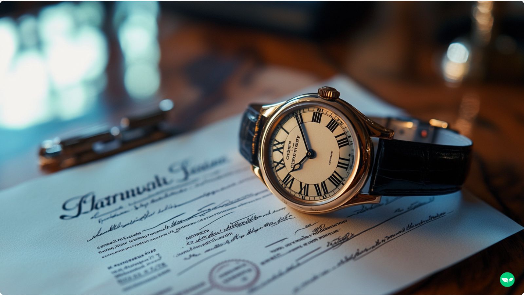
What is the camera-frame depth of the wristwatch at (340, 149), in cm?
24.0
